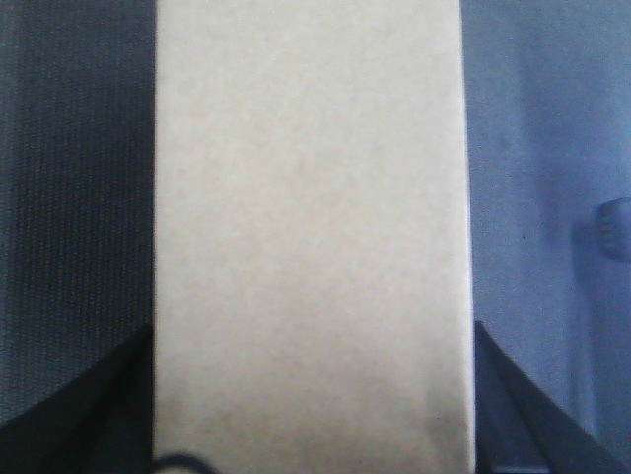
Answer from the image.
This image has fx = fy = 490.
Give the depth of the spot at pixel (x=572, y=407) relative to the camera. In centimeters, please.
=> 39.8 cm.
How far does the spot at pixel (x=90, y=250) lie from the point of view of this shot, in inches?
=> 7.8 in.
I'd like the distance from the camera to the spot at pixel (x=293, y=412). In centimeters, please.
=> 7.2 cm.
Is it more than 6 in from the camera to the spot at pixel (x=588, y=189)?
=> Yes.
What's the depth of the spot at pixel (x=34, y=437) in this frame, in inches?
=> 2.5 in.
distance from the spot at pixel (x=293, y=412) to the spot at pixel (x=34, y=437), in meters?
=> 0.035 m.
